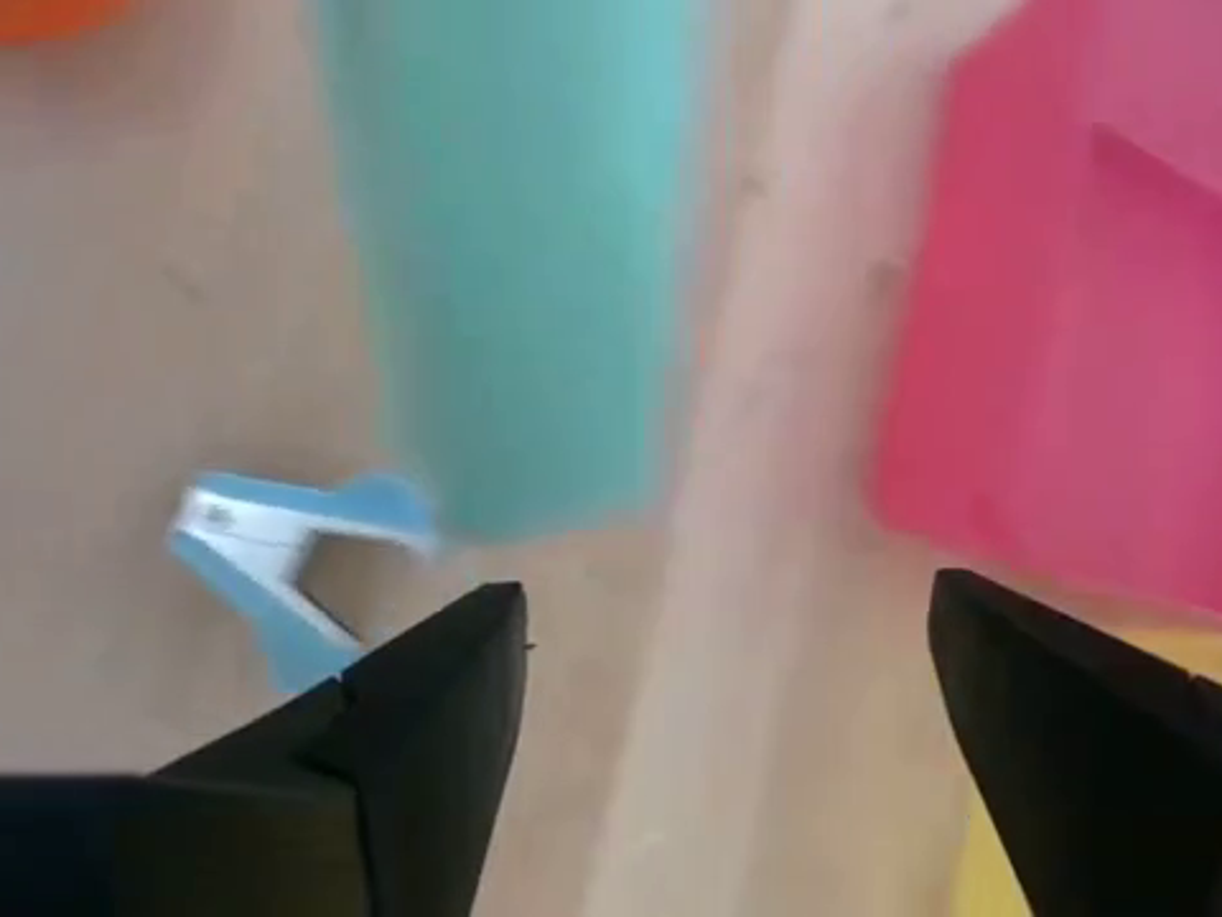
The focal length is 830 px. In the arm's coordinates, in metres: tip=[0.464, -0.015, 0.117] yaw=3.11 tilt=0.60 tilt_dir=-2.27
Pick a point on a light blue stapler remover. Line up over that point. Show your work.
Light blue stapler remover: at (250, 523)
Spot straight below the gripper: (514, 576)
Gap right in the picture ≈ -0.061 m
Gap up in the picture ≈ 0.012 m
Picture right, in the arm's axes = (cos(yaw), sin(yaw)) = (cos(3.11), sin(3.11)) = (-1.000, 0.032)
Picture up, in the arm's axes = (-sin(yaw), cos(yaw)) = (-0.032, -1.000)
Move = gap right · picture right + gap up · picture up = -0.061 · (-1.000, 0.032) + 0.012 · (-0.032, -1.000) = (0.061, -0.014) m
New position = tip + move = (0.464, -0.015) + (0.061, -0.014) = (0.525, -0.029) m
Distance to move = √(0.061² + (-0.014)²) = 0.063 m
Lined up before moving (within 0.02 m)? 0.063 ≥ 0.02, so no
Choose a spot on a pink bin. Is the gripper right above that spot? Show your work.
Pink bin: at (1195, 161)
Spot straight below the gripper: (514, 576)
Gap right in the picture ≈ 0.261 m
Gap up in the picture ≈ 0.158 m
Picture right, in the arm's axes = (cos(yaw), sin(yaw)) = (cos(3.11), sin(3.11)) = (-1.000, 0.032)
Picture up, in the arm's axes = (-sin(yaw), cos(yaw)) = (-0.032, -1.000)
Move = gap right · picture right + gap up · picture up = 0.261 · (-1.000, 0.032) + 0.158 · (-0.032, -1.000) = (-0.266, -0.150) m
New position = tip + move = (0.464, -0.015) + (-0.266, -0.150) = (0.198, -0.165) m
Distance to move = √((-0.266)² + (-0.150)²) = 0.305 m
Lined up (within 0.02 m)? 0.305 ≥ 0.02, so no
